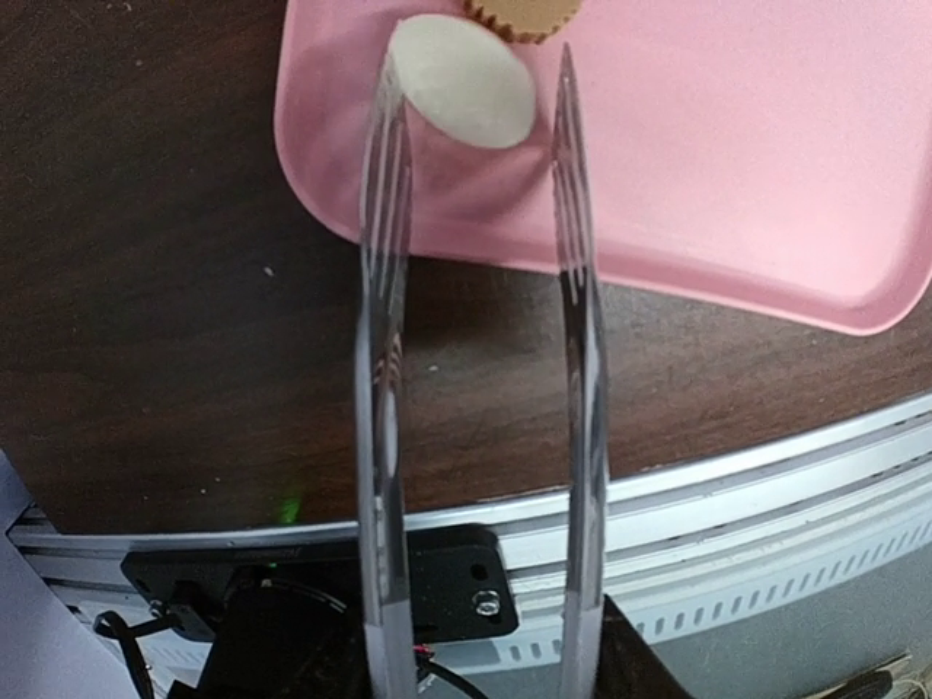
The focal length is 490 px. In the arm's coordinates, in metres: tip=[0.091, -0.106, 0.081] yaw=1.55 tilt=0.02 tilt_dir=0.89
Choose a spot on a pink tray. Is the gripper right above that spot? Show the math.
Pink tray: at (759, 131)
Going straight down, the gripper lands at: (480, 422)
Offset right in the picture ≈ 0.083 m
Offset up in the picture ≈ 0.099 m
Picture right, in the arm's axes = (cos(yaw), sin(yaw)) = (cos(1.55), sin(1.55)) = (0.021, 1.000)
Picture up, in the arm's axes = (-sin(yaw), cos(yaw)) = (-1.000, 0.021)
Move = offset right × picture right + offset up × picture up = 0.083 × (0.021, 1.000) + 0.099 × (-1.000, 0.021) = (-0.097, 0.085) m
New position = tip + move = (0.091, -0.106) + (-0.097, 0.085) = (-0.006, -0.021) m
Length of the move = √((-0.097)² + 0.085²) = 0.129 m
Lined up (within 0.02 m)? 0.129 ≥ 0.02, so no
